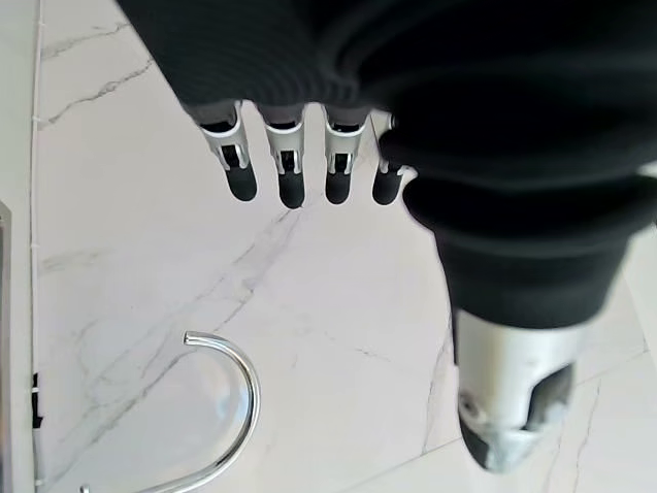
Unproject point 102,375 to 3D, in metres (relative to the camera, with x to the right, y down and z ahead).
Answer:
(-0.362, 0.209, 0.517)

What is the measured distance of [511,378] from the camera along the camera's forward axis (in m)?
0.078

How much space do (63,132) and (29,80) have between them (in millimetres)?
96

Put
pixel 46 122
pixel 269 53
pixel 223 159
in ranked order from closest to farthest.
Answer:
pixel 269 53 → pixel 223 159 → pixel 46 122

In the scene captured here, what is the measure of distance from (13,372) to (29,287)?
0.142 metres

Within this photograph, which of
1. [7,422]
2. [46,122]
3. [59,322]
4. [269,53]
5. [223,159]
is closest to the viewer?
[269,53]

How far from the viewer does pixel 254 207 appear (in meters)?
0.704

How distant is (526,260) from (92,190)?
721mm

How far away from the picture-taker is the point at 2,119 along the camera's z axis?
476 mm

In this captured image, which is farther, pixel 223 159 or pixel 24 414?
pixel 24 414

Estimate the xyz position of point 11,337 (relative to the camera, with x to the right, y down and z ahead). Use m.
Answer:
(-0.424, 0.123, 0.434)

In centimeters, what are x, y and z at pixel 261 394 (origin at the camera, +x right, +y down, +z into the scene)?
(-12.5, 27.7, 59.2)

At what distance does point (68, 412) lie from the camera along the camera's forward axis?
1.593ft

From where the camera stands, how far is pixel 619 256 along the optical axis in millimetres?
63

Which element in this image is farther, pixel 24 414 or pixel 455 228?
pixel 24 414

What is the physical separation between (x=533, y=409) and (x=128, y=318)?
62.4 centimetres

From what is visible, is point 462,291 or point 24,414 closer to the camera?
point 462,291

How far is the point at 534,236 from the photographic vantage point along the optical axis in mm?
57

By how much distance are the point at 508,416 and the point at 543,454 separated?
91.2cm

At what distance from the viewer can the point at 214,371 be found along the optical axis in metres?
0.579

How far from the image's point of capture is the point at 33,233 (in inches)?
21.29

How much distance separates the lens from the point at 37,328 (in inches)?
19.87

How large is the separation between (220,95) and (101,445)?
2.037 feet
